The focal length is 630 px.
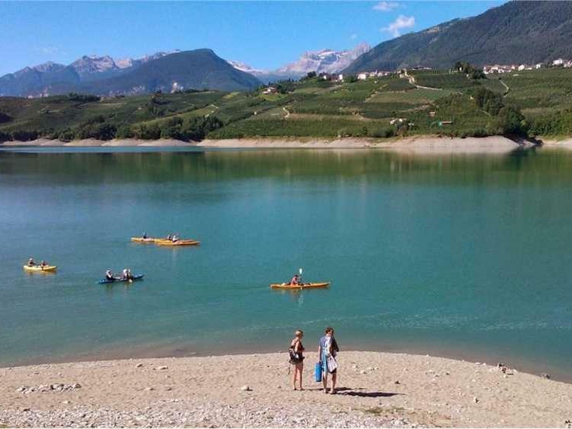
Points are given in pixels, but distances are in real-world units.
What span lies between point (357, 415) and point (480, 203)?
45.3 metres

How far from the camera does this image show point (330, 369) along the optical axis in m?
15.3

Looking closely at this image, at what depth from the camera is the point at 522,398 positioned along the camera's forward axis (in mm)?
15640

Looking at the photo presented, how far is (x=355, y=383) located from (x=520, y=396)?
4.13 metres

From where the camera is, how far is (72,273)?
3338 centimetres

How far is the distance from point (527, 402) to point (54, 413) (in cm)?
1081

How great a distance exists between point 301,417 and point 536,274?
21799mm

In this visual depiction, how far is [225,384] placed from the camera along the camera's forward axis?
16.6 m

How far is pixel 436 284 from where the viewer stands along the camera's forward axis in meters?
29.7

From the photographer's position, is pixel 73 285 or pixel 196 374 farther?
pixel 73 285

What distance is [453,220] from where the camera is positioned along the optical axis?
47.2 m

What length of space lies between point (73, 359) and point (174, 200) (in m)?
42.3

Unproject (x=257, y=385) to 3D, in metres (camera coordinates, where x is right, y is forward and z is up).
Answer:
(-0.74, 16.40, -4.43)

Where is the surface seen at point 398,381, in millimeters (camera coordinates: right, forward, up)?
(3020, 17024, -4471)

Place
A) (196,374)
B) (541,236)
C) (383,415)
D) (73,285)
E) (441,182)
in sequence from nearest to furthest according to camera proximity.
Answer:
(383,415), (196,374), (73,285), (541,236), (441,182)

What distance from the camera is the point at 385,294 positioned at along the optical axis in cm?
2805

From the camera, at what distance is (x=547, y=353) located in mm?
20661

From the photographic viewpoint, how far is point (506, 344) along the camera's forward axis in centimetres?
2156

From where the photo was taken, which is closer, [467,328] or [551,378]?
[551,378]

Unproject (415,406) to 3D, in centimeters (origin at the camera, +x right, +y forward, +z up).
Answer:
(300, 1465, -444)

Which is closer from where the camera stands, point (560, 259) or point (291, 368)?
point (291, 368)

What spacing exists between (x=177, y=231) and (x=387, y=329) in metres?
25.7

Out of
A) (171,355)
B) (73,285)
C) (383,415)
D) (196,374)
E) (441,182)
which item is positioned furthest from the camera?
(441,182)
